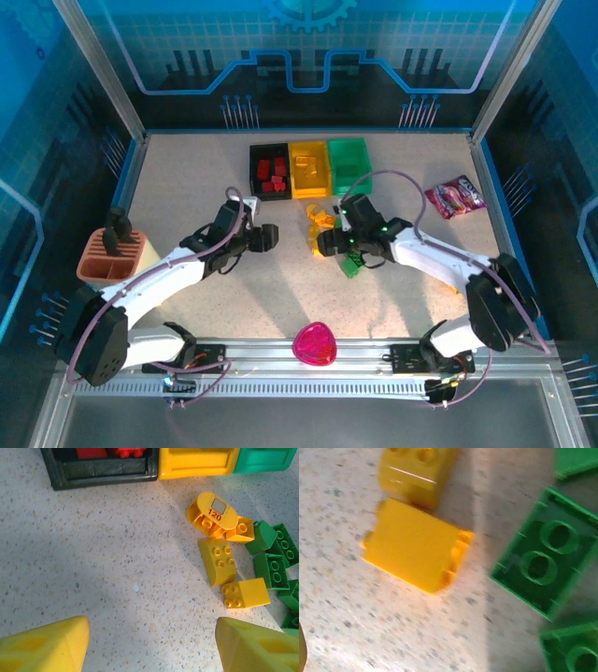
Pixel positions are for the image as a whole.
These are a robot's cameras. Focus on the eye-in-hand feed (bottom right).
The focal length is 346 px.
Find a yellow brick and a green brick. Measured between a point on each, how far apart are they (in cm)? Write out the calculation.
Yellow brick: pixel (416, 545), depth ~ 15.1 cm
Green brick: pixel (552, 551), depth ~ 15.0 cm
Offset in the image plane ~ 5.9 cm
Depth offset = 15.1 - 15.0 = 0.1 cm
Distance = sqrt(offset in the image plane**2 + depth offset**2) = sqrt(5.9**2 + 0.1**2) = 5.9 cm
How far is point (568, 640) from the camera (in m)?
0.14
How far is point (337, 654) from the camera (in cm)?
19.0
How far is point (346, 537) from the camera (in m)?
0.20
